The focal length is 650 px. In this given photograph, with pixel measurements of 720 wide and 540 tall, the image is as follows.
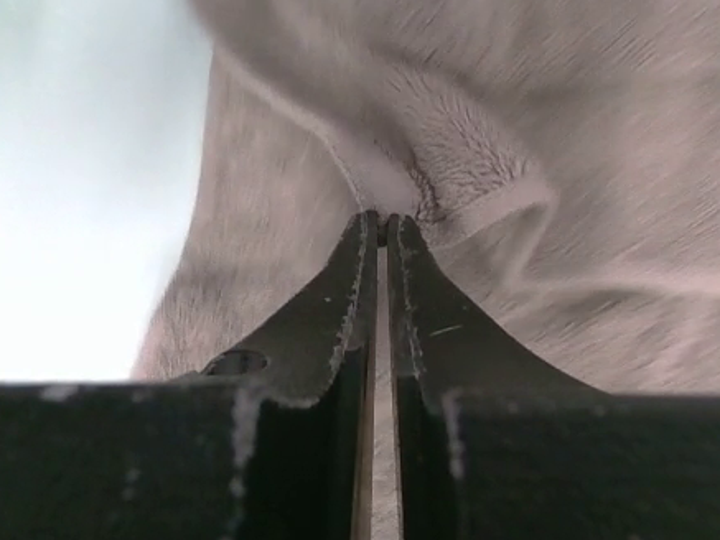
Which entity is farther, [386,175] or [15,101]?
[15,101]

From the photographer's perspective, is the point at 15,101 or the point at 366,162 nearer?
the point at 366,162

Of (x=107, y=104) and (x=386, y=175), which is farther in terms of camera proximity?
(x=107, y=104)

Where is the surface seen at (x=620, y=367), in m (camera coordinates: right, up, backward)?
(0.082, -0.030, -0.192)

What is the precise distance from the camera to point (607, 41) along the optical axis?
0.195 m

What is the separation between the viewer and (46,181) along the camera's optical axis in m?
0.233

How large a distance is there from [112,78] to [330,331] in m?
0.187

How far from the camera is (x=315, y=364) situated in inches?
2.91

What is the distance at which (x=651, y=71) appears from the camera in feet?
0.640

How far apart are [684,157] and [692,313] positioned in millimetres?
51

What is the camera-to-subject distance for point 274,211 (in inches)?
8.28

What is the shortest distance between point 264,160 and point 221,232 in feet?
0.096

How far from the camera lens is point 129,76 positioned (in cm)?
22.9

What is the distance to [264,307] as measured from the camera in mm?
207

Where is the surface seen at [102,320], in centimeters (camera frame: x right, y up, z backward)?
(-9.2, -1.7, -22.5)

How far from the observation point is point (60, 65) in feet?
0.767

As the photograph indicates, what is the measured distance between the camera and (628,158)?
0.641 ft

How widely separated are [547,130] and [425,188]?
0.050 meters

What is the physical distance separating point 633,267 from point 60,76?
0.719ft

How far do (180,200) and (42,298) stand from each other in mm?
64

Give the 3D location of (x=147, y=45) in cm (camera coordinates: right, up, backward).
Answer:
(-8.0, 8.5, -22.9)
